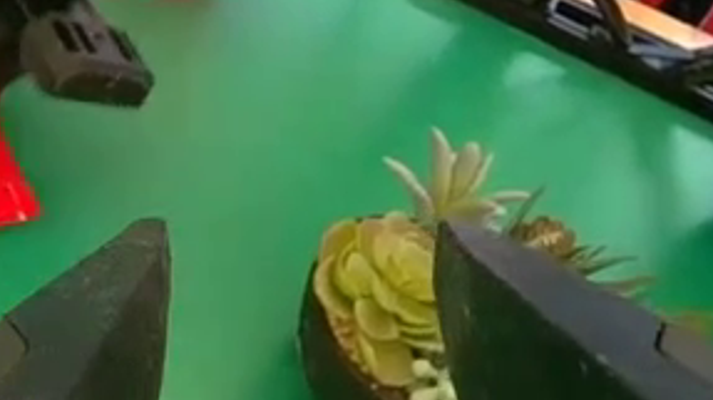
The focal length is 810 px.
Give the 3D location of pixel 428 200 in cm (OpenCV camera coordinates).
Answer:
(2.8, -0.1, 34.9)

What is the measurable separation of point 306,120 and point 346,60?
84 millimetres

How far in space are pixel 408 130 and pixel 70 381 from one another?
472 millimetres

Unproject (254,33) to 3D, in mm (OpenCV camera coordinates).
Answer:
(-70, -114, 543)

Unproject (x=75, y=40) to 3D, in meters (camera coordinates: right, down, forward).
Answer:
(-0.114, -0.064, 0.310)

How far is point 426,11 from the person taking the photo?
0.655 meters

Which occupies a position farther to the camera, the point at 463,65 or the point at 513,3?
the point at 513,3

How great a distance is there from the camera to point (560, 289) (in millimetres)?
86

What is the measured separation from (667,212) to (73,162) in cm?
38.6

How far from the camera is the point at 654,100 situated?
68.1 centimetres

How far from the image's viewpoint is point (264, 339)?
0.372 m

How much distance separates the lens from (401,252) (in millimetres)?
328

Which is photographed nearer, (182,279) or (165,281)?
(165,281)

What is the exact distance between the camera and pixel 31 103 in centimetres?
41.5

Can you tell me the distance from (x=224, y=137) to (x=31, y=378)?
1.310 ft

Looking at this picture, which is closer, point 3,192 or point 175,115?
point 3,192

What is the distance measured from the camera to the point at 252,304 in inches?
15.05

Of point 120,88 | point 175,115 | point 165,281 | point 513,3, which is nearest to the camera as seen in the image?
point 165,281

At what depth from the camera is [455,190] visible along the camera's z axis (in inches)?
13.81

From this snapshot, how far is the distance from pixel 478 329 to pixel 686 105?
64.7 cm

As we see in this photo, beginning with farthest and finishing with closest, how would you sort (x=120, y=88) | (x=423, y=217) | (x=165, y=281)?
(x=423, y=217), (x=120, y=88), (x=165, y=281)

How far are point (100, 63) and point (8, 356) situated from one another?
0.262 metres

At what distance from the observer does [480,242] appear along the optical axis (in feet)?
0.325
